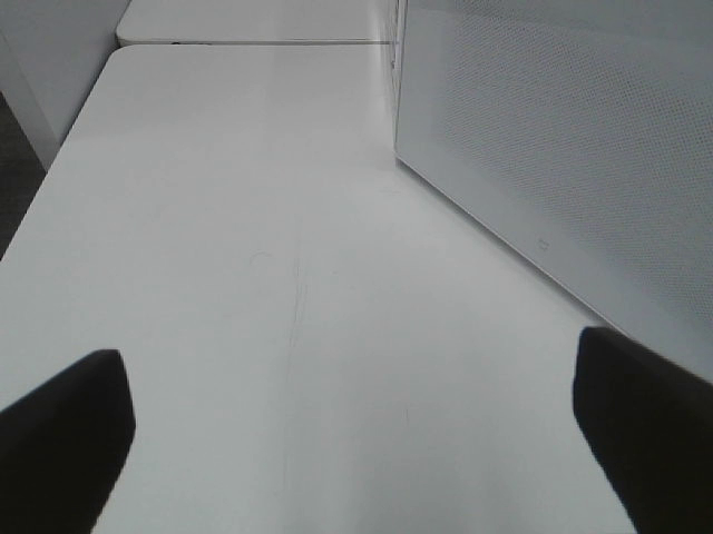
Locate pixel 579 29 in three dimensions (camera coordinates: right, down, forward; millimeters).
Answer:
(131, -125, 324)

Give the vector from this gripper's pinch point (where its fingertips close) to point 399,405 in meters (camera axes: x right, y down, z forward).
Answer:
(0.031, 0.081, 0.262)

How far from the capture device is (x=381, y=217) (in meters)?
0.503

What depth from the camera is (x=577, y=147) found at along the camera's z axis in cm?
36.4

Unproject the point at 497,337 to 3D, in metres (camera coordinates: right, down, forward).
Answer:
(0.109, 0.072, 0.419)

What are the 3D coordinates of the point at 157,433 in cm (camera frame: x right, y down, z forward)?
(-13.1, 12.8, 37.0)

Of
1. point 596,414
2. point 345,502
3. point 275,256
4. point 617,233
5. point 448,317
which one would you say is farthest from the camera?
point 275,256

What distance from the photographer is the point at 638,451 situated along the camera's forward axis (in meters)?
0.100

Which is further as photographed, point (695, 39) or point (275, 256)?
point (275, 256)

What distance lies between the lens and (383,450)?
1.188ft

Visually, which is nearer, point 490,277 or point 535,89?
point 535,89

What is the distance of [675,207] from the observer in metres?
0.327

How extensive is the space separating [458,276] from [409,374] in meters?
0.101

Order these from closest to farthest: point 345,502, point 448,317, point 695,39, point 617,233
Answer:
point 695,39 < point 345,502 < point 617,233 < point 448,317

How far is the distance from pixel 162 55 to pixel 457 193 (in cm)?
42.6

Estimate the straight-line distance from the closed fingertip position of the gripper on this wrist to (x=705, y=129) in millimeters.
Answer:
269

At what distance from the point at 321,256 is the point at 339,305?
2.11 inches

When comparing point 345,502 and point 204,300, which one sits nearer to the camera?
point 345,502

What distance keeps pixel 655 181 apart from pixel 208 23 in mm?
604

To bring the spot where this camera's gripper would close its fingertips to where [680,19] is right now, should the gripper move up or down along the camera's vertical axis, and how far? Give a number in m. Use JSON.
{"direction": "up", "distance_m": 0.144}

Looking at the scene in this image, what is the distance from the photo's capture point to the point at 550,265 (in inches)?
17.44

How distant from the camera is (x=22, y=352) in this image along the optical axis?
1.349 ft

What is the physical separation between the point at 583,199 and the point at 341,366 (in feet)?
0.680

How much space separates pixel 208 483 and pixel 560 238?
0.299m

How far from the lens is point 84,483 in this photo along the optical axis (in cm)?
10.1

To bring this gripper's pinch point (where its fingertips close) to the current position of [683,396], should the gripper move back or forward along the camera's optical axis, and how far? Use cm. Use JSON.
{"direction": "back", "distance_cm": 3.3}

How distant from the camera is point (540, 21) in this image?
1.125 feet
